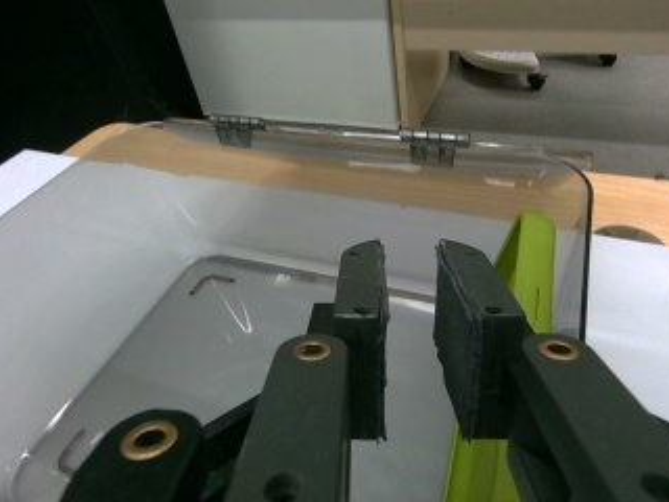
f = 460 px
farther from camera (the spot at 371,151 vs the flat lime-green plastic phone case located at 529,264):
the spot at 371,151
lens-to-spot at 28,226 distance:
0.213 m
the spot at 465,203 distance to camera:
0.209 m
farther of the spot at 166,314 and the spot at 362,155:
the spot at 166,314
